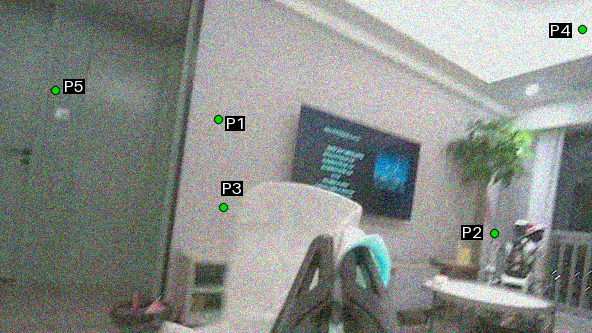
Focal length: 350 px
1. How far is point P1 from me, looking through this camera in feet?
6.8 feet
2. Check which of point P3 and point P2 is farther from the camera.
point P2
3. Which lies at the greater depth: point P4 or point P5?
point P5
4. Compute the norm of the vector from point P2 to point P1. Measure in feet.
8.4 feet
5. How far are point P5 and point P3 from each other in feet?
5.7 feet
